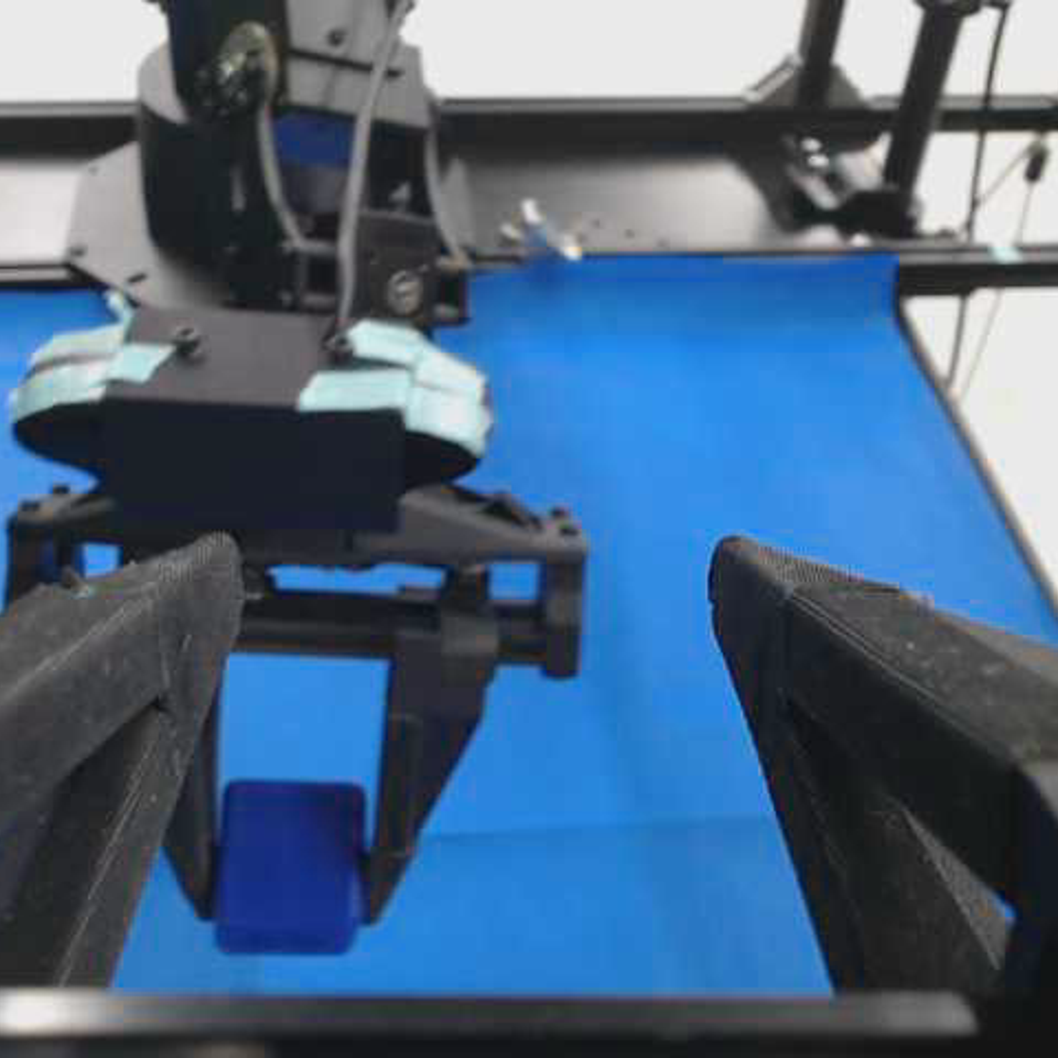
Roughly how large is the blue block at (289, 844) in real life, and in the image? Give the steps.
Real span ≈ 4.2 cm
Endpoints: (287, 952), (291, 782)
Span in pixels = sqrt((291 - 287)^2 + (952 - 782)^2) = 170 px
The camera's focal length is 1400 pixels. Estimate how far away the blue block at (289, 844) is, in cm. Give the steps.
Distance from the camera = focal length * real span / span in pixels = 1400 * 4.2 / 170 = 34.6 cm
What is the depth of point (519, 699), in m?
0.532
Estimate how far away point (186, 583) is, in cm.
14.6
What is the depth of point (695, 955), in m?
0.457
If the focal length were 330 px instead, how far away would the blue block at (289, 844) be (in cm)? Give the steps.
Distance from the camera = focal length * real span / span in pixels = 330 * 4.2 / 170 = 8.2 cm
